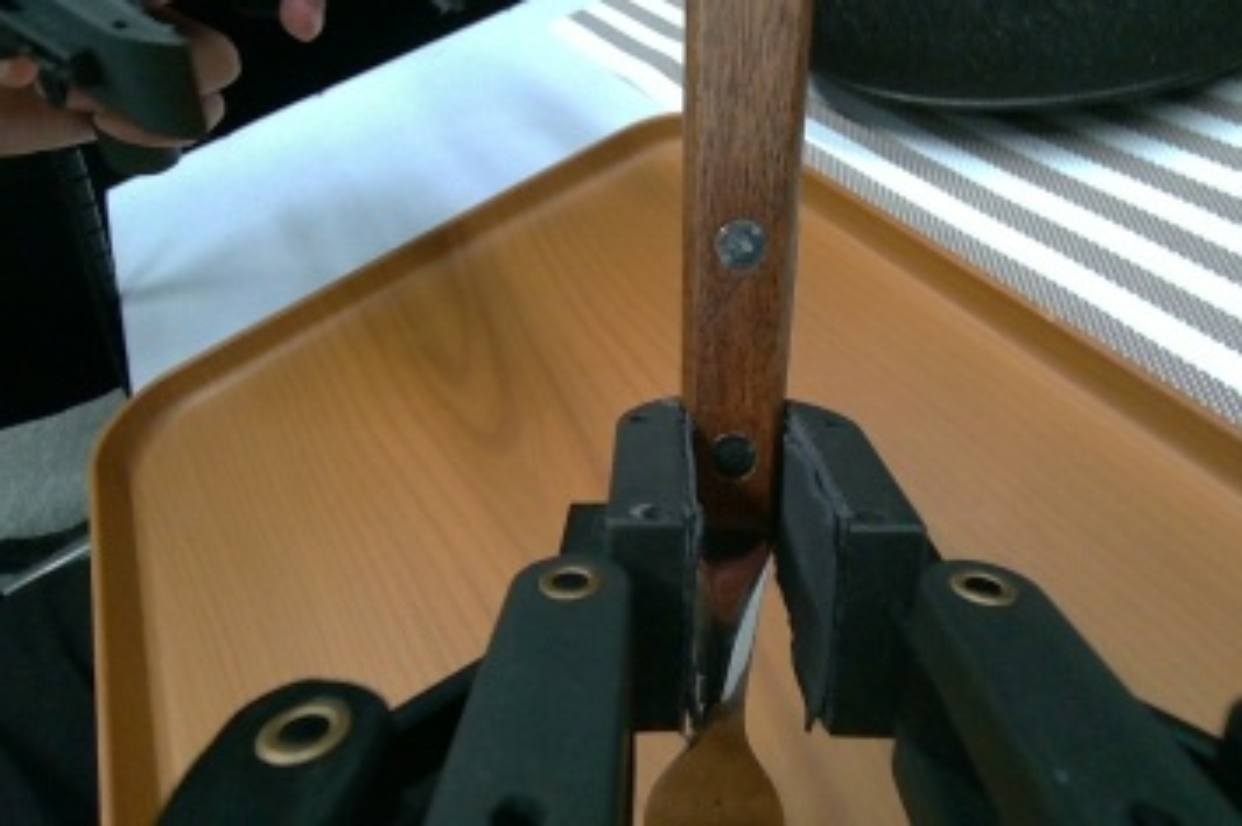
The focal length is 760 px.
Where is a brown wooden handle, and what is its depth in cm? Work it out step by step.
Pixel: (746, 22)
Edges: (686, 257), (791, 259)
Size in pixels = √((791 - 686)² + (259 - 257)²) = 105 px
Actual size ≈ 1.1 cm
Distance = focal length · actual size / size in pixels = 760 · 1.1 / 105 = 8.0 cm
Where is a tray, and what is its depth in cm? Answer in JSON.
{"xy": [341, 474], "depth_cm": 24.6}
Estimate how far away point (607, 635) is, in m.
0.061
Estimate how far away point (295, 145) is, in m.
0.419
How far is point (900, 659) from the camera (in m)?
0.073
